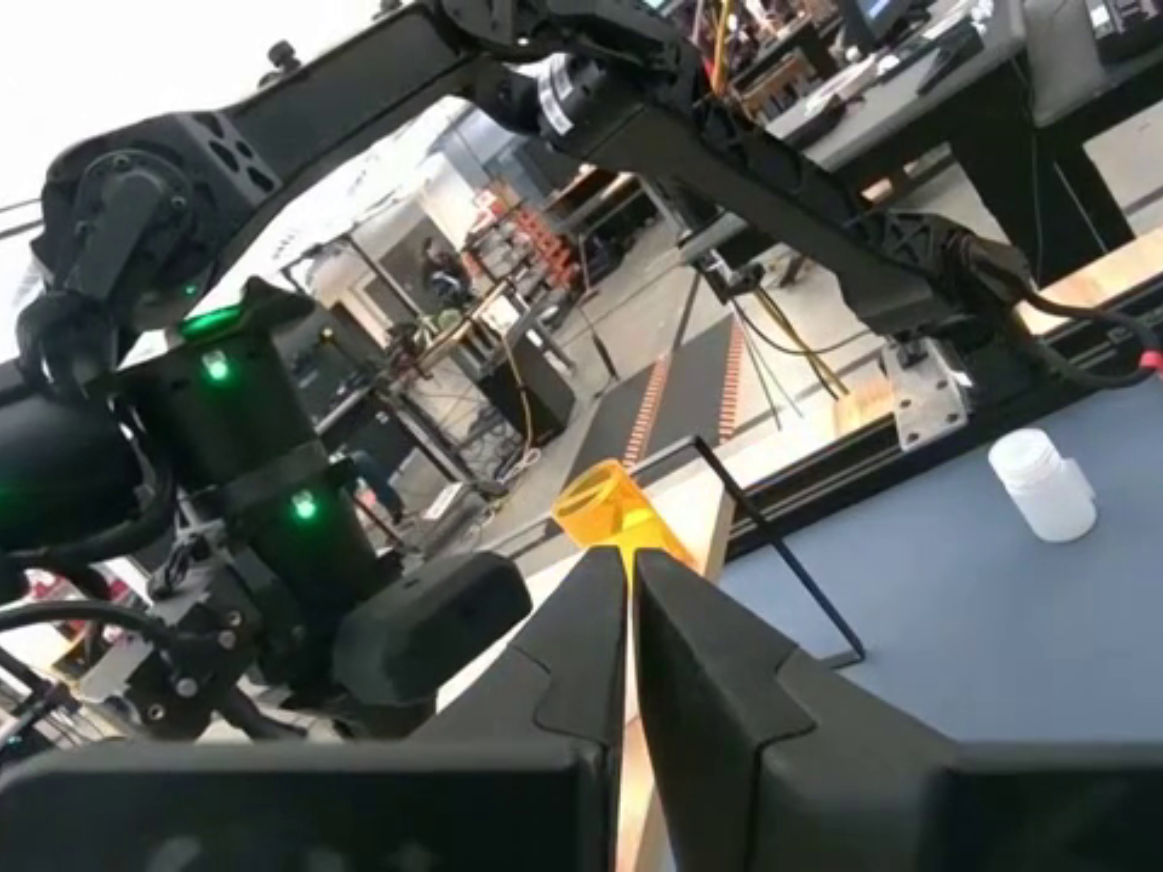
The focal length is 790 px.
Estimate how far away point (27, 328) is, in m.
0.251
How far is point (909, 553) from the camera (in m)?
0.518
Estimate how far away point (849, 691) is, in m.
0.065
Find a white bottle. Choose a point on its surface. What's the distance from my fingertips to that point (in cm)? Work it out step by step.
Where the fingertips would meet: pixel (629, 580), depth ≈ 11.0 cm
White bottle: pixel (1043, 475), depth ≈ 42.3 cm
Forward = object depth - fingertip depth = 42.3 - 11.0 = 31.3 cm
Right of the fingertips ≈ 25.4 cm
Down from the fingertips ≈ -0.1 cm
Total distance = sqrt(forward^2 + right^2 + down^2) = sqrt(31.3^2 + 25.4^2 + (-0.1)^2) = 40.3 cm
